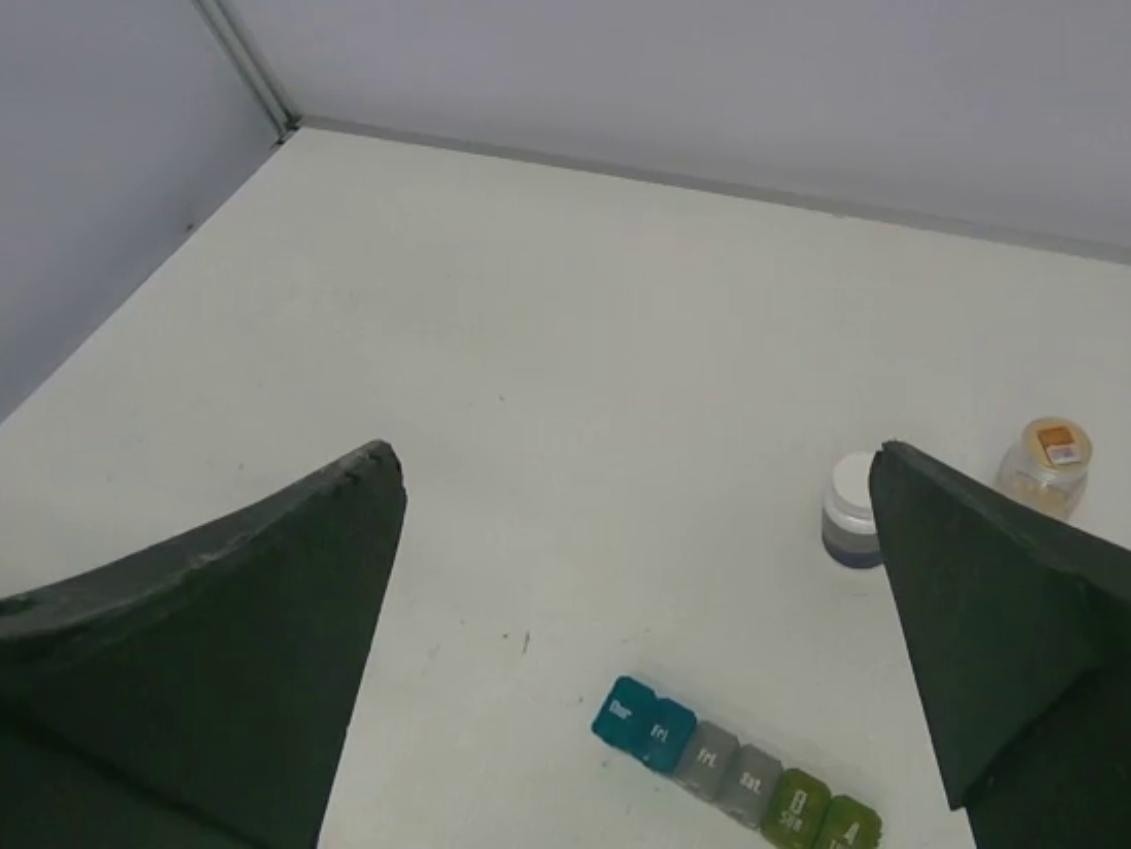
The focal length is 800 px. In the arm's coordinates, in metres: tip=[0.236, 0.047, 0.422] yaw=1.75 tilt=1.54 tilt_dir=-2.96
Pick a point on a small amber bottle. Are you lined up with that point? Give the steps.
Small amber bottle: pixel (1045, 462)
Where the gripper would land if it went straight down: (761, 807)
Error right in the image ≈ 0.187 m
Error up in the image ≈ 0.167 m
Image right, in the arm's axes = (cos(yaw), sin(yaw)) = (cos(1.75), sin(1.75)) = (-0.178, 0.984)
Image up, in the arm's axes = (-sin(yaw), cos(yaw)) = (-0.984, -0.178)
Move = error right × image right + error up × image up = 0.187 × (-0.178, 0.984) + 0.167 × (-0.984, -0.178) = (-0.198, 0.154) m
New position = tip + move = (0.236, 0.047) + (-0.198, 0.154) = (0.038, 0.201) m
Distance to move = √((-0.198)² + 0.154²) = 0.251 m
Lined up (within 0.02 m)? 0.251 ≥ 0.02, so no
